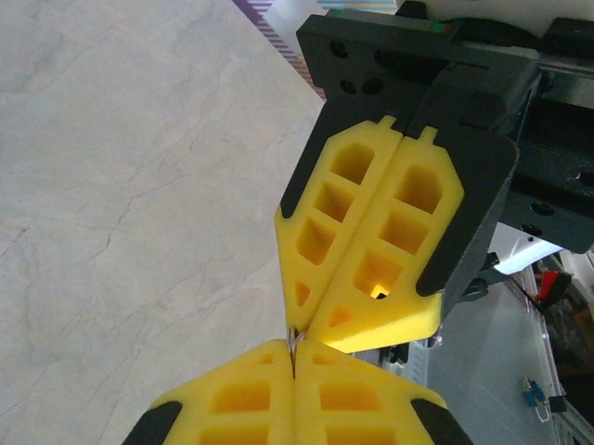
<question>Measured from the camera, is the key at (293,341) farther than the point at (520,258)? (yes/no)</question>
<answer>no</answer>
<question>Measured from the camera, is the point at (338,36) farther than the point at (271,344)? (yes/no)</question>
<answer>yes</answer>
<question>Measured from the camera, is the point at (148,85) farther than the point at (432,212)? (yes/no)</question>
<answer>yes</answer>
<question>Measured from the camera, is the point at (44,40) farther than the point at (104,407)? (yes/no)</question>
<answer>yes</answer>
